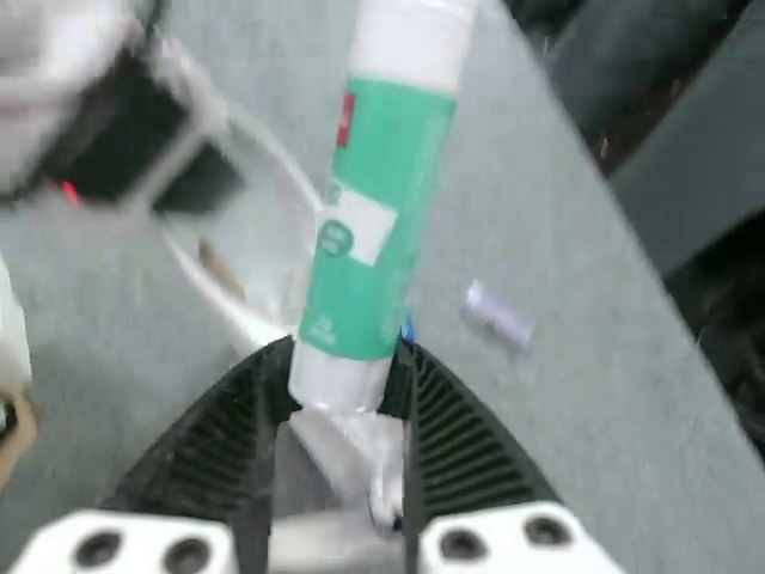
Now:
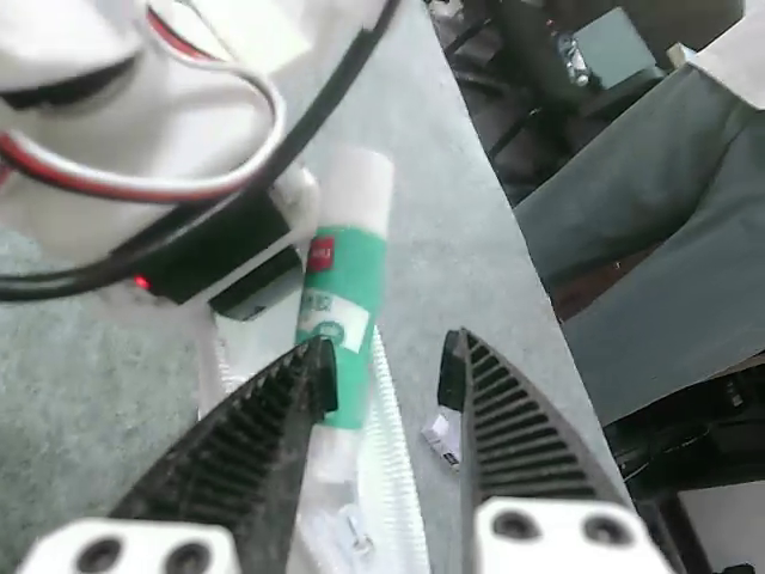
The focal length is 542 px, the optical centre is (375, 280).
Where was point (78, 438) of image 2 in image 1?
[159, 368]
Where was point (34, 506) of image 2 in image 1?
[138, 428]
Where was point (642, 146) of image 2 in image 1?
out of view
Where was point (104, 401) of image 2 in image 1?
[172, 334]
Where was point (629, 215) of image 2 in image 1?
[663, 33]
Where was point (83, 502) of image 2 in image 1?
[177, 418]
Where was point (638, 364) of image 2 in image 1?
[701, 189]
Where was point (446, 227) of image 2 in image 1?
[457, 100]
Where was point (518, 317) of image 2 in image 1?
[551, 172]
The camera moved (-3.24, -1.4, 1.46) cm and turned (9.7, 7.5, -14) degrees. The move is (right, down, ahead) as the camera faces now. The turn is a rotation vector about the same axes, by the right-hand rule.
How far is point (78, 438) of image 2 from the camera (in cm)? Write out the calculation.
Same point in image 1: (159, 368)
Lens distortion: small
Without the rotation = (159, 368) rotated by (-9.7, -7.5, 14) degrees = (34, 403)
Parallax in x = 34 - 78 = -44 px
Pixels from centre = 34 - 375 = -341 px
Depth = (focal length * move right - pixels from centre * move ahead) / parallax = (542 * (-3.24) - (-341) * 1.46) / (-44) = (-1756.08 - (-497.86)) / (-44) = -1258.22 / (-44) = 28.6 cm
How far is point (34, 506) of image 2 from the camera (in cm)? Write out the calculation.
Same point in image 1: (138, 428)
Lens distortion: small
Without the rotation = (138, 428) rotated by (-9.7, -7.5, 14) degrees = (-14, 466)
Parallax in x = -14 - 34 = -48 px
Pixels from centre = -14 - 375 = -389 px
Depth = (focal length * move right - pixels from centre * move ahead) / parallax = (542 * (-3.24) - (-389) * 1.46) / (-48) = (-1756.08 - (-567.94)) / (-48) = -1188.14 / (-48) = 24.8 cm
